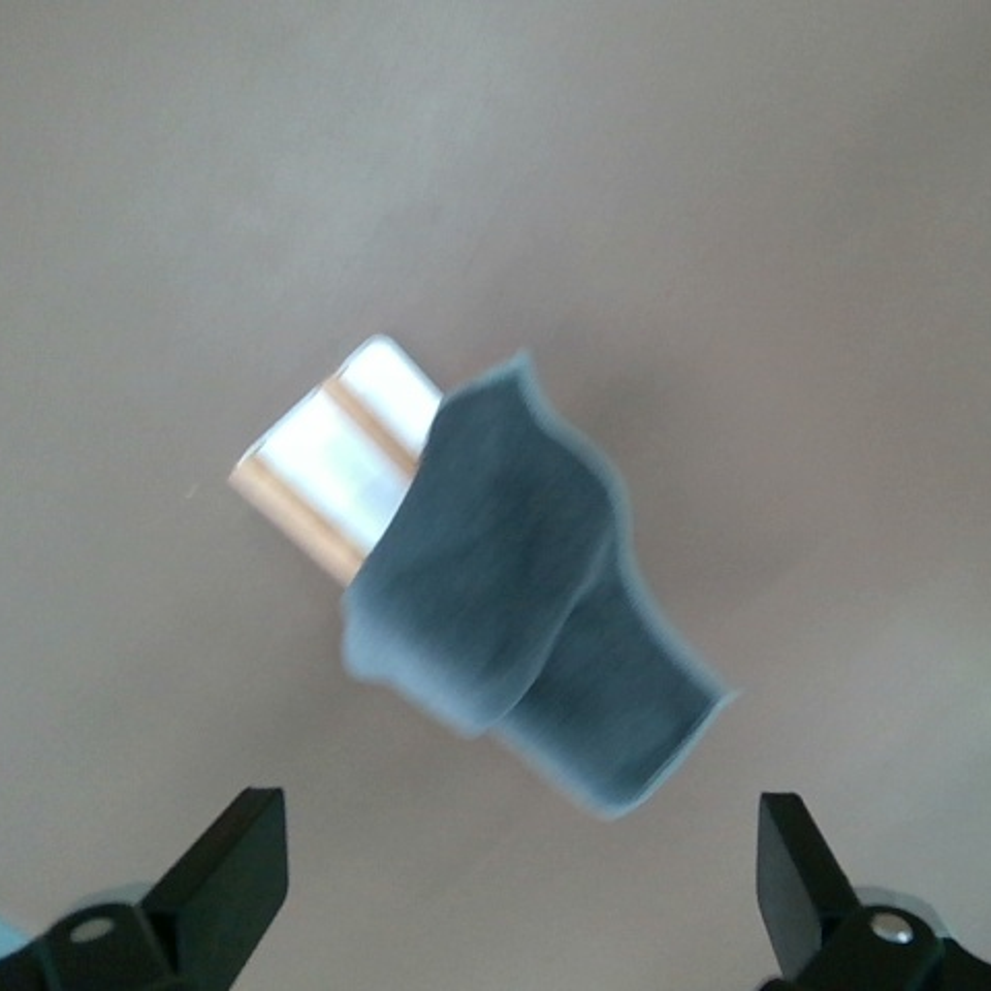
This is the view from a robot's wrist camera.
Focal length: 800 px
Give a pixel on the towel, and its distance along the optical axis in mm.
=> (x=513, y=601), 357 mm
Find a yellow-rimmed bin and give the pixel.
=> Can't see any yellow-rimmed bin
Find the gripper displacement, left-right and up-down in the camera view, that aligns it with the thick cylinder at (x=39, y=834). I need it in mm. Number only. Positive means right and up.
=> No thick cylinder in this image
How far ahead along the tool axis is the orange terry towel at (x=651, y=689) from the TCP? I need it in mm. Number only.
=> Not in the image
